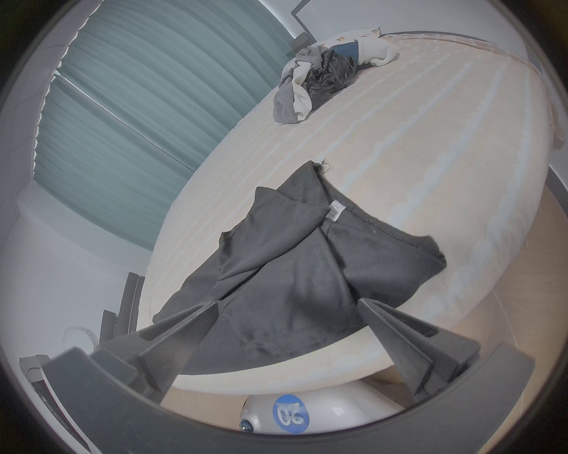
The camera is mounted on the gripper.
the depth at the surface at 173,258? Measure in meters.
I'd say 0.489 meters.

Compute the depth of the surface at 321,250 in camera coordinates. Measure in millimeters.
Around 150 millimeters.

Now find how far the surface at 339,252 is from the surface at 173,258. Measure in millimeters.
That's roughly 587 millimeters.

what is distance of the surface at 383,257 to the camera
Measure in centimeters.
The depth is 11.3 centimeters.

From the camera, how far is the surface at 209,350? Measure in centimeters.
Around 18.4 centimeters.

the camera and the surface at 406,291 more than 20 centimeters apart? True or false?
false

